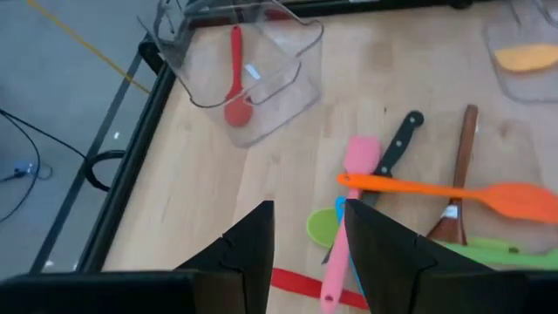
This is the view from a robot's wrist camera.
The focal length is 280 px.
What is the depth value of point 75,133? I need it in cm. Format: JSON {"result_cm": 175.0}
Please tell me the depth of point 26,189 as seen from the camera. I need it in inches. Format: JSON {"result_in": 63.4}
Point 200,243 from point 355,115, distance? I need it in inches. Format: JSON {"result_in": 9.9}
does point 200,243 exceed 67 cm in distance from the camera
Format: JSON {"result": false}
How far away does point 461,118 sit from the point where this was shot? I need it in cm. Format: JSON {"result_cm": 33.4}
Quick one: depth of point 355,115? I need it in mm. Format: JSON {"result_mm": 367}
